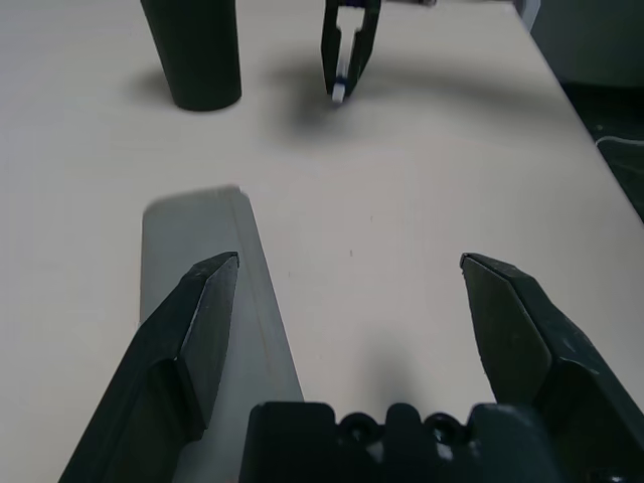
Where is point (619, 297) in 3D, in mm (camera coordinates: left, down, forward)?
(-147, 27, 193)

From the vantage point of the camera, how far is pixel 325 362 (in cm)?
17.0

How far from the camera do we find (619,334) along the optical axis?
17.8cm

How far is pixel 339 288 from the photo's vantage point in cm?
19.8

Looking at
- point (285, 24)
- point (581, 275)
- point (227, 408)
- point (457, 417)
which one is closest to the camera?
point (227, 408)

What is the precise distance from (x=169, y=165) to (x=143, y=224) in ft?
0.30

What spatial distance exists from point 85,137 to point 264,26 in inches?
11.17

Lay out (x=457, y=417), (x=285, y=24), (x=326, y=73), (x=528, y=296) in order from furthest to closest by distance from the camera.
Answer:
1. (x=285, y=24)
2. (x=326, y=73)
3. (x=457, y=417)
4. (x=528, y=296)

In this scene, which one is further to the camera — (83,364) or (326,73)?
(326,73)

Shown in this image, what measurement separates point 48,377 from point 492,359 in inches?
6.86

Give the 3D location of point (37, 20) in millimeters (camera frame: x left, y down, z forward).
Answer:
(361, -281, 494)

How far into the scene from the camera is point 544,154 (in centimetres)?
28.4

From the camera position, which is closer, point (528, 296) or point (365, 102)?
point (528, 296)

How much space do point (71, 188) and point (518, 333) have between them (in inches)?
10.75

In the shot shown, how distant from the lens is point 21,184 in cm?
25.7

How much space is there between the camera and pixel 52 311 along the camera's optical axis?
0.19 m

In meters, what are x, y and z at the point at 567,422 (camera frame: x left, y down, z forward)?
(-0.047, 0.035, 0.076)

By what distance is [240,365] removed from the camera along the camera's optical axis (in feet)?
0.47

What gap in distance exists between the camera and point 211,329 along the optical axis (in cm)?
9.6

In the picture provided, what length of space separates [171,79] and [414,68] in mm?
232

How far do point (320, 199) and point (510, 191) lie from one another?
4.84 inches

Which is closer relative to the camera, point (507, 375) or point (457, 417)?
point (507, 375)

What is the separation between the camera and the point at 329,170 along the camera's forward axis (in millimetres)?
270
